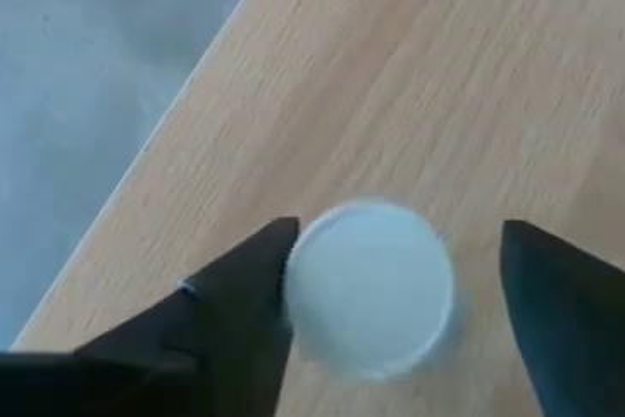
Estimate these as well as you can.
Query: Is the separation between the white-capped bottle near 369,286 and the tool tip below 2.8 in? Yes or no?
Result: yes
